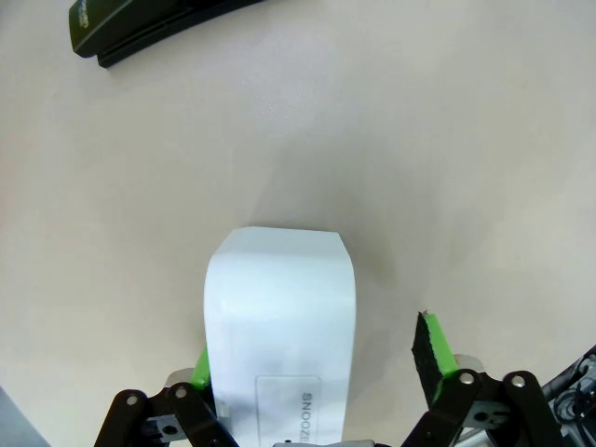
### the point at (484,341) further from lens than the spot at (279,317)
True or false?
true

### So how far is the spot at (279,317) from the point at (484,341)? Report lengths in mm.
153 mm

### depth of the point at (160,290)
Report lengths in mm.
175 mm

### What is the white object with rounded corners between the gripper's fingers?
An alarm clock with a snooze button

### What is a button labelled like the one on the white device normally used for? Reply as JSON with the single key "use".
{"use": "pausing an alarm for a short while so that it rings again later"}

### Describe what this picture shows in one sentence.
A gripper with black and green fingers is positioned around a white device with a snooze button on a pale surface, with part of a dark object visible at the top left.

